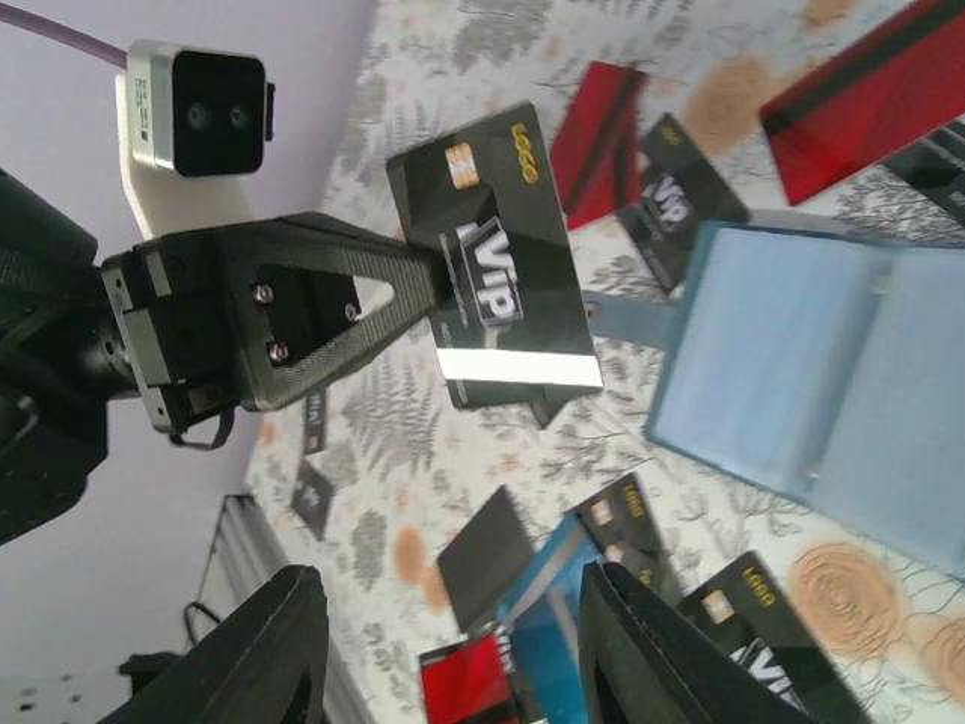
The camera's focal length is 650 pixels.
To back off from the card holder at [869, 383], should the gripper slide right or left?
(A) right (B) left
B
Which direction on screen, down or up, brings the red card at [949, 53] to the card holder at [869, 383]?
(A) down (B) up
A
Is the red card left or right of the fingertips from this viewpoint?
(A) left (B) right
B
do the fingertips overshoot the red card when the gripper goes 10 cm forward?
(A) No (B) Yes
A
